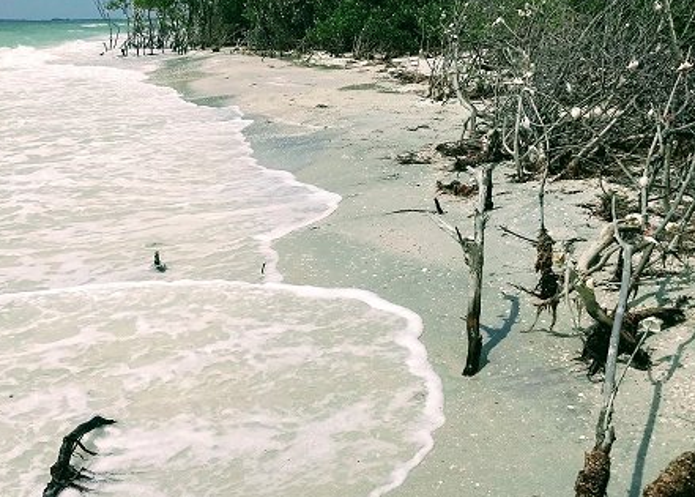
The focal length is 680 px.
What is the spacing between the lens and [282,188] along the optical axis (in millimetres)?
9179

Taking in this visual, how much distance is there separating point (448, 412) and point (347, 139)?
806 centimetres

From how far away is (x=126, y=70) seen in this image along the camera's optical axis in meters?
29.0

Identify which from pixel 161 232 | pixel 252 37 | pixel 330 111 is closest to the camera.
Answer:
pixel 161 232

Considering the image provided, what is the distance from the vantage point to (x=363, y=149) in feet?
35.9

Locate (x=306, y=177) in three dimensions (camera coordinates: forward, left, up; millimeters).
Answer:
(9731, 600, 1034)

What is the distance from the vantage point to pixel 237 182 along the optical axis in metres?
9.64

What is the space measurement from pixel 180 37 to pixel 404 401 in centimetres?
3692

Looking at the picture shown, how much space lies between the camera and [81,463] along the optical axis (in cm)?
380

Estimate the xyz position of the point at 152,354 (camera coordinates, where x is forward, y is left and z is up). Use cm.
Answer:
(494, 144, -77)

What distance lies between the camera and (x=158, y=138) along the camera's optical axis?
513 inches

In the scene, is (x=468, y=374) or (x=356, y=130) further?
(x=356, y=130)

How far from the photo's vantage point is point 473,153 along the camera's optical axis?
976 cm

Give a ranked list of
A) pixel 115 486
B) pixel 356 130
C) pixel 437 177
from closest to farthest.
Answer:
pixel 115 486, pixel 437 177, pixel 356 130

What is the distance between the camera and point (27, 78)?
26676 mm

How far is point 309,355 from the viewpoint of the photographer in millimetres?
4925

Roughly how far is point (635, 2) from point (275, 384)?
832 centimetres

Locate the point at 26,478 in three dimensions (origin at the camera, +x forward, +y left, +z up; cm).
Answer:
(371, 178, -127)

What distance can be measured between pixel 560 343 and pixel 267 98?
13.7m

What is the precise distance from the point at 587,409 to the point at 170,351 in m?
2.81

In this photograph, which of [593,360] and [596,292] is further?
[596,292]

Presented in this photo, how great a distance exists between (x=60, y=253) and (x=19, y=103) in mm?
14401

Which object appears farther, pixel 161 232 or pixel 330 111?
pixel 330 111
